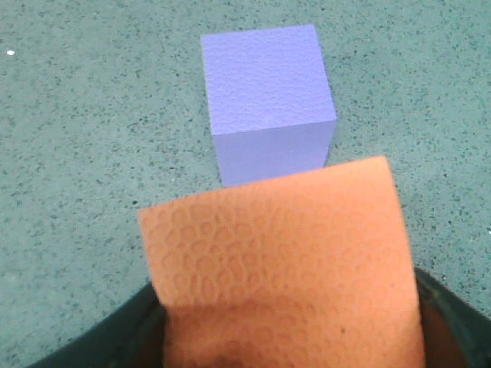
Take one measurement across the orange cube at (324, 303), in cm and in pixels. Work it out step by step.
Actual size ≈ 5.3 cm
Endpoints: (168, 324), (417, 291)
Size in pixels = sqrt((417 - 168)^2 + (324 - 291)^2) = 251 px
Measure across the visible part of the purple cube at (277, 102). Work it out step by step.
Actual size ≈ 5.9 cm
Endpoints: (209, 111), (331, 96)
Size in pixels = sqrt((331 - 209)^2 + (111 - 96)^2) = 123 px
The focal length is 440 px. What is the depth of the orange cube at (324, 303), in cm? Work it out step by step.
Distance = focal length * actual size / size in pixels = 440 * 5.3 / 251 = 9.3 cm
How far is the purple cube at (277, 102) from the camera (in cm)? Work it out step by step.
Distance = focal length * actual size / size in pixels = 440 * 5.9 / 123 = 21.1 cm
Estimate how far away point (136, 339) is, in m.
0.079
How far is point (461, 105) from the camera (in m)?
0.291
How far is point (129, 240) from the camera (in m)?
0.245
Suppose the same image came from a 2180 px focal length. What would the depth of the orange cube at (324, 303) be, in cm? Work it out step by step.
Distance = focal length * actual size / size in pixels = 2180 * 5.3 / 251 = 46.0 cm
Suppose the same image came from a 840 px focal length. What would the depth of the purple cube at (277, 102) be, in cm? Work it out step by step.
Distance = focal length * actual size / size in pixels = 840 * 5.9 / 123 = 40.3 cm
